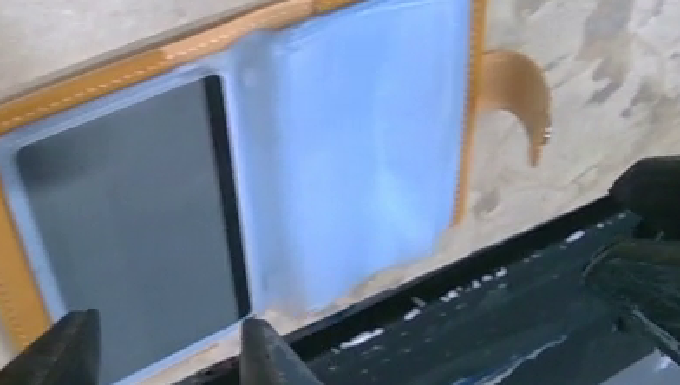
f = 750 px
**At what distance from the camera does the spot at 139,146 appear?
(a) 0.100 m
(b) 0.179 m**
b

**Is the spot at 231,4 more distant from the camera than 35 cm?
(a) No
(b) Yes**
a

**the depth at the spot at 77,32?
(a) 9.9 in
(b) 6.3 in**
b

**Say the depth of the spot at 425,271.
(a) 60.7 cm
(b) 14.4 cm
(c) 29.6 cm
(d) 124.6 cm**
c

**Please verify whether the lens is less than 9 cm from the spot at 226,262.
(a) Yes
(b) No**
b

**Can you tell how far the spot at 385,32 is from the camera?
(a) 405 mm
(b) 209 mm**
b

